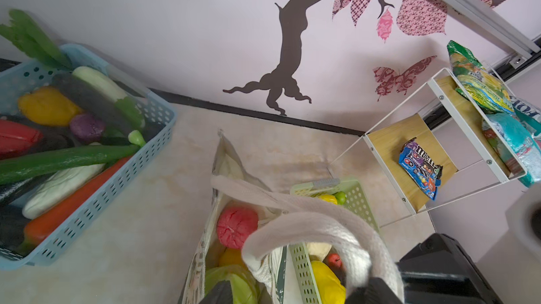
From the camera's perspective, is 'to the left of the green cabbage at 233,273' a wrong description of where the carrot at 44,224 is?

No

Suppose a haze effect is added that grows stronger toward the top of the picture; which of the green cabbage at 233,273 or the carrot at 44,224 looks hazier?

The carrot

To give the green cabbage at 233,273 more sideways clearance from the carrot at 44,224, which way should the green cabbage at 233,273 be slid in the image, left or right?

Right

